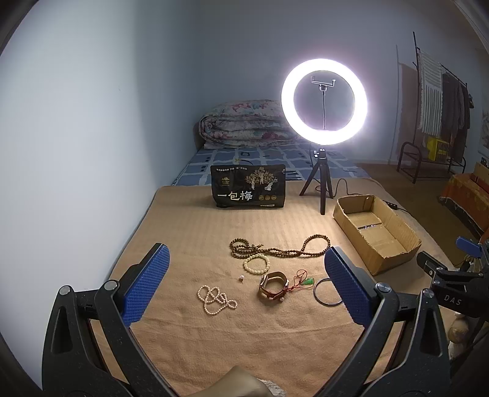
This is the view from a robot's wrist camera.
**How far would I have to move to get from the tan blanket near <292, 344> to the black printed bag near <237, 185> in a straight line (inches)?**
18.5 inches

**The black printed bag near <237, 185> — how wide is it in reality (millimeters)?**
129 millimeters

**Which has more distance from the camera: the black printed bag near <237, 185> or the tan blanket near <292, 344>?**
the black printed bag

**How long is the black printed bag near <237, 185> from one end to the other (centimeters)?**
23.4 centimeters

